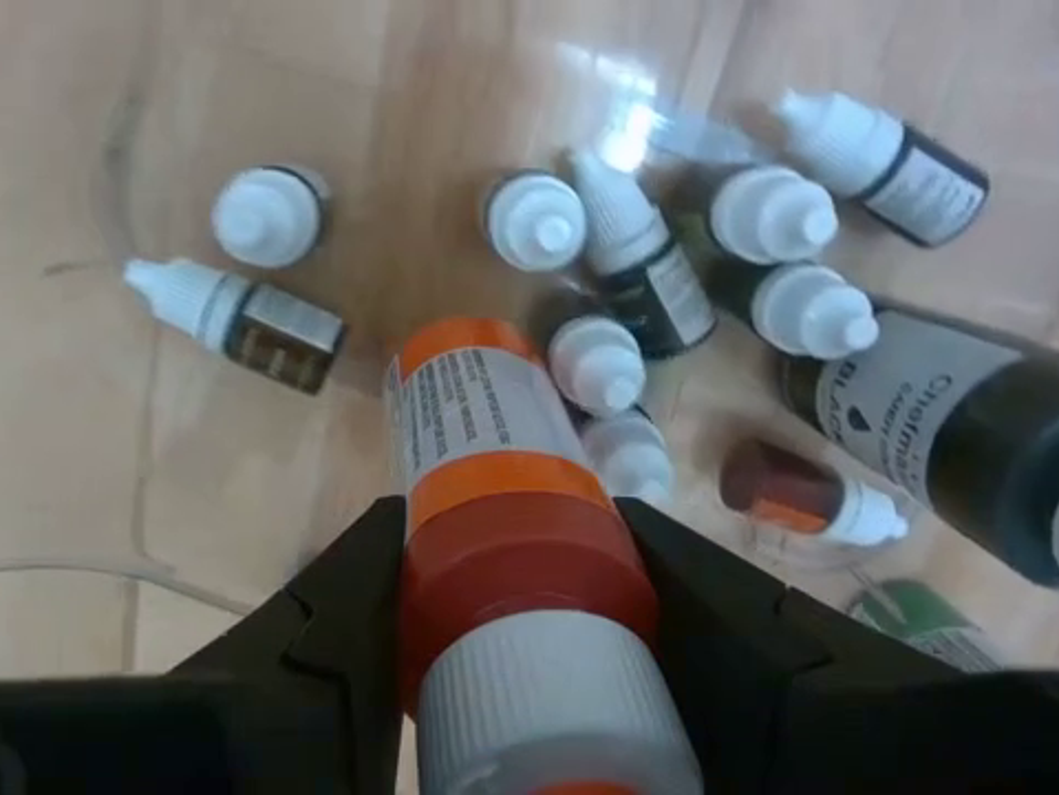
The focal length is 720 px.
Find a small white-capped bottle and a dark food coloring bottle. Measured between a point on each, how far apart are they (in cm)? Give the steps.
Small white-capped bottle: at (270, 208), depth ≈ 13.2 cm
Dark food coloring bottle: at (985, 418), depth ≈ 11.5 cm
Offset in the image plane ≈ 12.6 cm
Depth offset = 13.2 - 11.5 = 1.7 cm
Straight-line distance = sqrt(offset in the image plane^2 + depth offset^2) = sqrt(12.6^2 + 1.7^2) = 12.7 cm
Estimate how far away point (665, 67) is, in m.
0.159
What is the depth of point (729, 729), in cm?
6.8
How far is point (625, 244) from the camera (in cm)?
14.9
